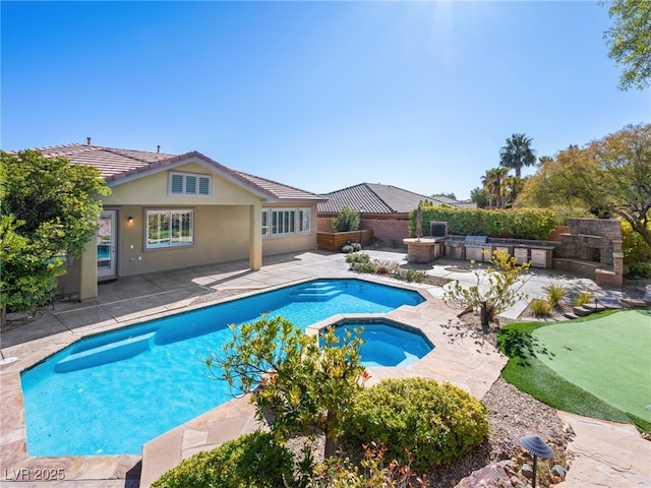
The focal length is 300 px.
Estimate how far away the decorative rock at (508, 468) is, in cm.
393.6
